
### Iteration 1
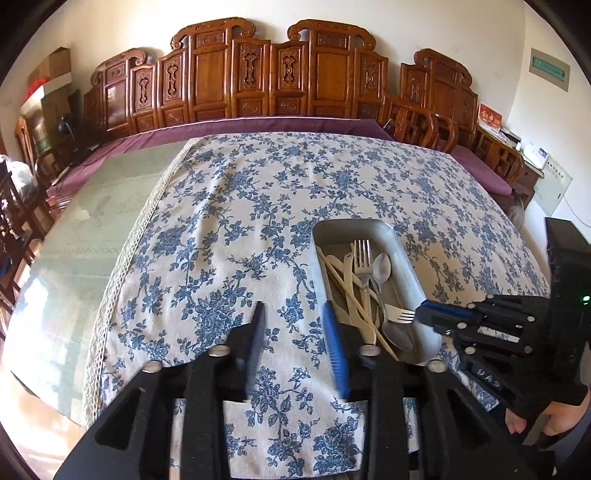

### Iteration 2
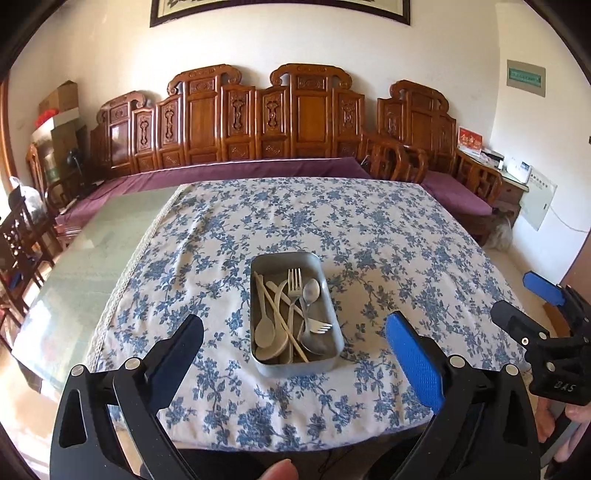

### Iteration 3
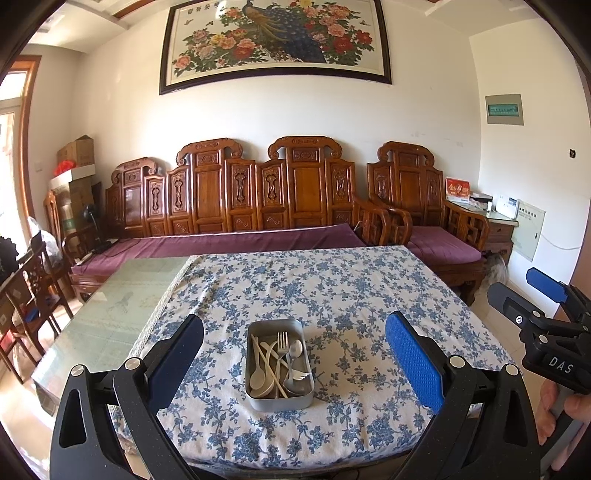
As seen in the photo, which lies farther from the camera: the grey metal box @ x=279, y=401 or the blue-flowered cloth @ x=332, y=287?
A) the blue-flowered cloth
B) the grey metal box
A
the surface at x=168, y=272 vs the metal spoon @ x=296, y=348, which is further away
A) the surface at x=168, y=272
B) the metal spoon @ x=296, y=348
A
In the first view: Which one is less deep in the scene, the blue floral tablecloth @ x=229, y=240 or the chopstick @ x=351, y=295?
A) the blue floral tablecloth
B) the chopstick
B
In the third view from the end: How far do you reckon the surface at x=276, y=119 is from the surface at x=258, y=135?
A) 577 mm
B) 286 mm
A
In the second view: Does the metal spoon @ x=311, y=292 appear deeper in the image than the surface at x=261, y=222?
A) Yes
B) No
B
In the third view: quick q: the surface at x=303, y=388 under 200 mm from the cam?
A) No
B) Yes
A
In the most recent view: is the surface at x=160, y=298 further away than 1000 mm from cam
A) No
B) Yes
A
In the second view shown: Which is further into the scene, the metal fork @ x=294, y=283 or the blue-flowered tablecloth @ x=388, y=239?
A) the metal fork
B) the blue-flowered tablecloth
B
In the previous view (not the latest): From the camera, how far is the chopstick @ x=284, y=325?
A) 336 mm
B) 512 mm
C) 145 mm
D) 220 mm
A
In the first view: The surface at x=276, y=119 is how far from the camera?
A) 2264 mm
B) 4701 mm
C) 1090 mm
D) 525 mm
C
